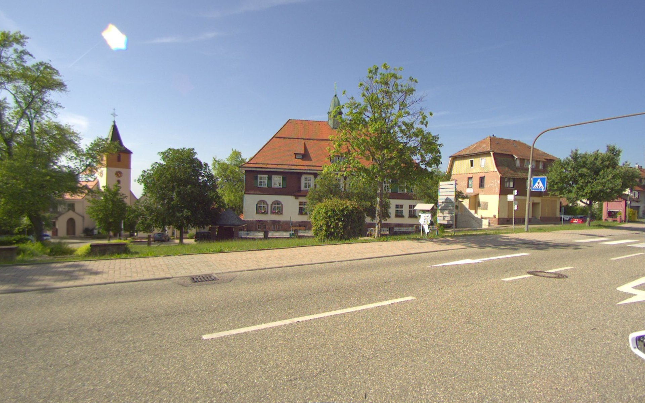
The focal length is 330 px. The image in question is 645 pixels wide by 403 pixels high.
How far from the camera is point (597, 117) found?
1742cm

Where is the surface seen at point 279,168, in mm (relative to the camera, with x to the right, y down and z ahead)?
(-6502, -4972, 47574)

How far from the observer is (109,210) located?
155ft

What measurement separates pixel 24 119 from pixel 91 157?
19.1 ft

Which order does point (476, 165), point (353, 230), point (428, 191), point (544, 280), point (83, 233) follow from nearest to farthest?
point (544, 280) < point (353, 230) < point (428, 191) < point (476, 165) < point (83, 233)

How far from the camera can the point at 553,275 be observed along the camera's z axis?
23.6 feet

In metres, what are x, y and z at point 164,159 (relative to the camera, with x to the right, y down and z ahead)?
(-19.03, -5.09, 39.11)

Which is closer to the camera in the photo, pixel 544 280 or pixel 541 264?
pixel 544 280

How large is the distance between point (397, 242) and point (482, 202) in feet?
151

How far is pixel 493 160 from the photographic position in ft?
164

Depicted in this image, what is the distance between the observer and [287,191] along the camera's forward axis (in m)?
48.5

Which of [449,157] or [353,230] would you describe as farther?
[449,157]

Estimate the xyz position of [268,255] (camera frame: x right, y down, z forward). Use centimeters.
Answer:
(-152, 134, 887)

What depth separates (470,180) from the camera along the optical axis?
54847 millimetres

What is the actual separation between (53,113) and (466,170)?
179 feet

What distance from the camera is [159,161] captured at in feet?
120

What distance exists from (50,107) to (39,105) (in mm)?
773

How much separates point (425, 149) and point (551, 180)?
21511 mm

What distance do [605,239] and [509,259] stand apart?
9779 millimetres

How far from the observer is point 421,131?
12055 millimetres

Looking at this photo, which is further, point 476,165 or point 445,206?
point 476,165

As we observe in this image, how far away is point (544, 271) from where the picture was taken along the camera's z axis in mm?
7584

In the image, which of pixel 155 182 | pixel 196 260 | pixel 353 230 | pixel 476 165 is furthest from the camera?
pixel 476 165
